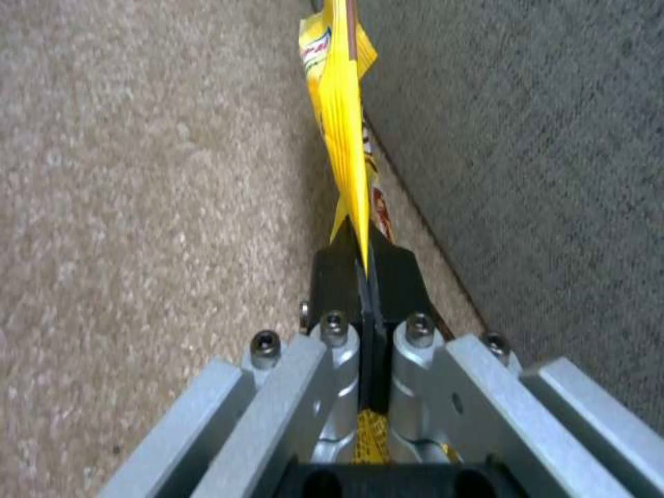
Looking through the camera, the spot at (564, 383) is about 0.07 meters away.
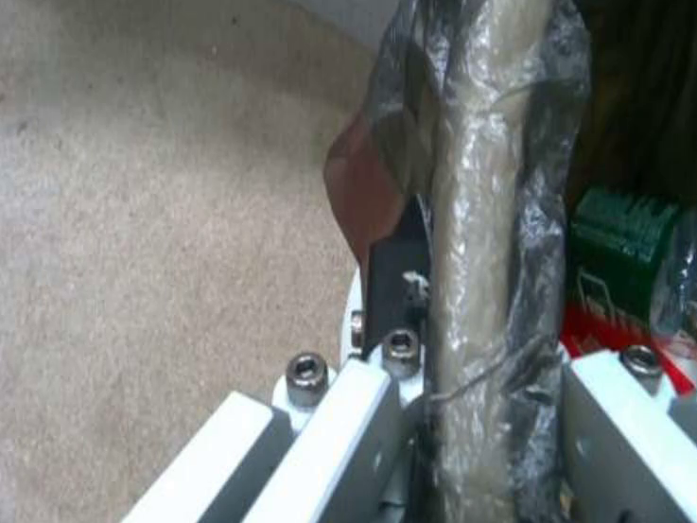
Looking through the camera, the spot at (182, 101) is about 0.56 meters away.
